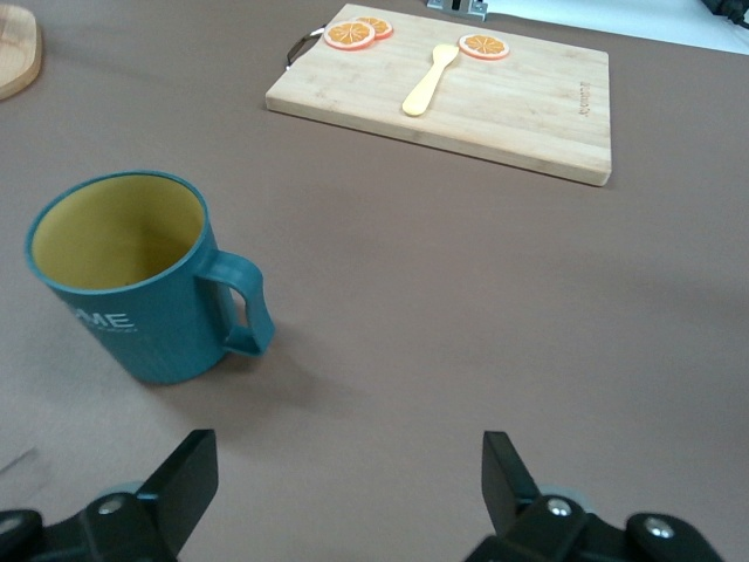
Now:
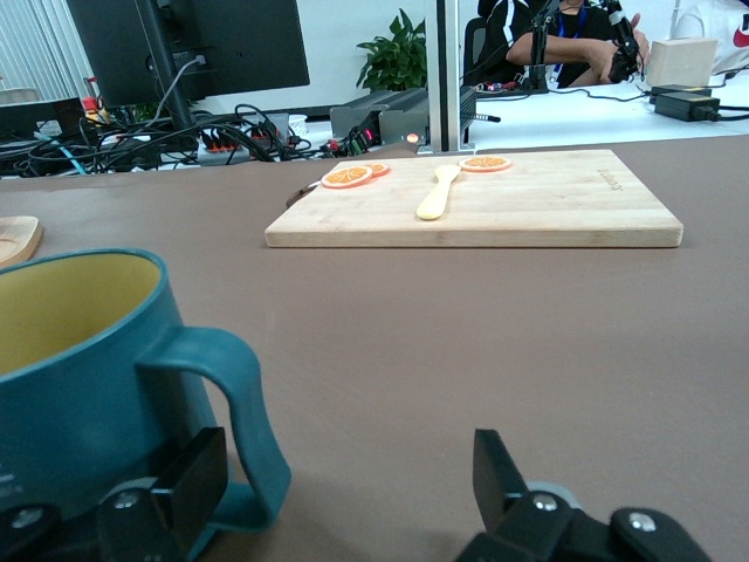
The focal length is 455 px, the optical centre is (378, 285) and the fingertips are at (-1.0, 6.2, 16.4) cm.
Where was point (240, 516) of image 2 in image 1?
[242, 346]
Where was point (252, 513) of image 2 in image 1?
[249, 345]
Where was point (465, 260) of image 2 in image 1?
[431, 163]
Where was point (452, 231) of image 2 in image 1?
[427, 133]
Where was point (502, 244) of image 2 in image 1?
[466, 152]
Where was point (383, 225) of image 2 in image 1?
[371, 112]
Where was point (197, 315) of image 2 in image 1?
[202, 176]
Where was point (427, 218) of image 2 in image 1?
[410, 114]
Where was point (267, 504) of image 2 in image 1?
[258, 342]
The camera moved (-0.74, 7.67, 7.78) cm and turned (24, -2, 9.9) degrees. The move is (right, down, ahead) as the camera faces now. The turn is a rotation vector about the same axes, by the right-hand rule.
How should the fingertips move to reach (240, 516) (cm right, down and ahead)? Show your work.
Same point in image 1: (242, 346)
Lens distortion: small
Without the rotation = (242, 346) rotated by (-24, 2, -9.9) degrees = (270, 590)
Parallax in y = 590 − 516 = 74 px
Pixels from centre = 590 − 285 = 305 px
Depth = (focal length × move down − pixels from centre × move ahead) / parallax = (455 × 7.67 − 305 × 7.78) / 74 = (3489.85 − 2372.9) / 74 = 1116.95 / 74 = 15.1 cm
Right of the camera = (x − centre x) × depth / focal length = (240 − 378) × 15.1 / 455 = -4.6 cm
Down from the camera = (y − centre y) × depth / focal length = (516 − 285) × 15.1 / 455 = 7.7 cm
Offset = (right, down, depth) − fingertips = (-4.6, 7.7, 15.1) − (-1.0, 6.2, 16.4) = (-3.6, 1.5, -1.3) cm
Between the fingers? maybe
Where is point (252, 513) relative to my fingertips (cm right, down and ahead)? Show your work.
Same point in image 1: (249, 345)
Lens distortion: small
Without the rotation = (249, 345) rotated by (-24, 2, -9.9) degrees = (278, 587)
Parallax in y = 587 − 513 = 74 px
Pixels from centre = 587 − 285 = 302 px
Depth = (focal length × move down − pixels from centre × move ahead) / parallax = (455 × 7.67 − 302 × 7.78) / 74 = (3489.85 − 2349.56) / 74 = 1140.29 / 74 = 15.4 cm
Right of the camera = (x − centre x) × depth / focal length = (252 − 378) × 15.4 / 455 = -4.3 cm
Down from the camera = (y − centre y) × depth / focal length = (513 − 285) × 15.4 / 455 = 7.7 cm
Offset = (right, down, depth) − fingertips = (-4.3, 7.7, 15.4) − (-1.0, 6.2, 16.4) = (-3.3, 1.5, -1.0) cm
Between the fingers? maybe
